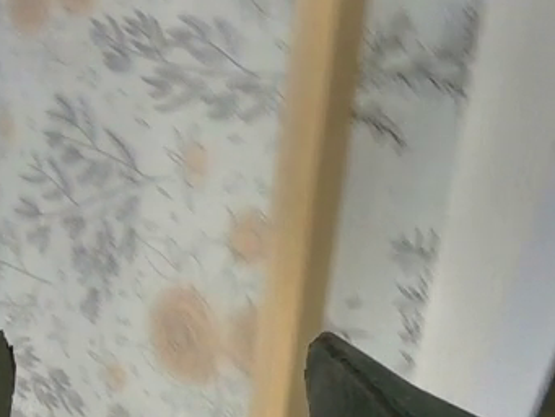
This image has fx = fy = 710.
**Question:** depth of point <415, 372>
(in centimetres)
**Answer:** 21.3 centimetres

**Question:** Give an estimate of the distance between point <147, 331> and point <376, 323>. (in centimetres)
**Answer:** 11.0 centimetres

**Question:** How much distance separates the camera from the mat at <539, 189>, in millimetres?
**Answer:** 190 millimetres

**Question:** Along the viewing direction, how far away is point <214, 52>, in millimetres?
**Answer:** 258 millimetres

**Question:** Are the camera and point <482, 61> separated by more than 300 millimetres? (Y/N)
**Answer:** N

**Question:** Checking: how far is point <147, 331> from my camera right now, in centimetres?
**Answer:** 29.1 centimetres

